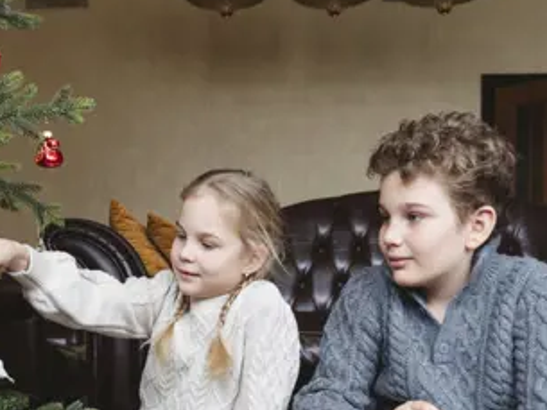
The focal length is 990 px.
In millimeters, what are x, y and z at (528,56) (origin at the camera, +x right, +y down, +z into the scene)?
(1541, -903, 6402)

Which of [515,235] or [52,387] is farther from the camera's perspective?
[515,235]

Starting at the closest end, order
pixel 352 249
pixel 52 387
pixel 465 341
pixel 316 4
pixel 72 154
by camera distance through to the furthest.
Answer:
pixel 465 341
pixel 52 387
pixel 352 249
pixel 316 4
pixel 72 154

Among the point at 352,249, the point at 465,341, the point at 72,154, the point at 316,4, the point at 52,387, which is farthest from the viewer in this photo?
the point at 72,154

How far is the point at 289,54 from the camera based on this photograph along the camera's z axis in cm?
627

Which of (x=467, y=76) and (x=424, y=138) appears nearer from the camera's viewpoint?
(x=424, y=138)

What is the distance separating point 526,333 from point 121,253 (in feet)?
4.12

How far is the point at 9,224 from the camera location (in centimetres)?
595

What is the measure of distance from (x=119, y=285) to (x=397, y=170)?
23.5 inches

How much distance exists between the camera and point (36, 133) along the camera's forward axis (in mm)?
1625

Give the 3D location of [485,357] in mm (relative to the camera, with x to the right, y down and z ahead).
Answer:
(354, 259, 1720)

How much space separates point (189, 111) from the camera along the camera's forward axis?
621 cm

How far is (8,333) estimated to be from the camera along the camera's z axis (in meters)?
2.62

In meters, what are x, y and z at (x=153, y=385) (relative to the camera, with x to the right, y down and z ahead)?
(-0.23, 0.35, 1.90)

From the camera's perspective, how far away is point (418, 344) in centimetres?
177

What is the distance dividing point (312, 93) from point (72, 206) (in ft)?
5.40

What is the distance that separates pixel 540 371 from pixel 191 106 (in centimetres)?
475

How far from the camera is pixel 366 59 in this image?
6.31 meters

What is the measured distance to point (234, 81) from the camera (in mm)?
6247

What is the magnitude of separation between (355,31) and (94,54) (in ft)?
5.33

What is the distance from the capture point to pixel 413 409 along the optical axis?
1541 millimetres

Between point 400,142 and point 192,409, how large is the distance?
0.61 meters
